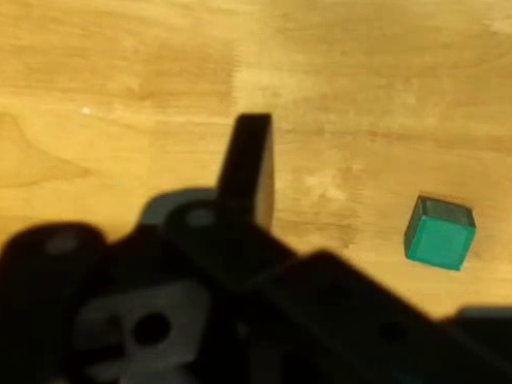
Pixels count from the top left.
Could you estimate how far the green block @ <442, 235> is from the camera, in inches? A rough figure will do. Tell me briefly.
The green block @ <442, 235> is at a depth of 18 inches.
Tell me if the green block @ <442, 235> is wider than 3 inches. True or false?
false
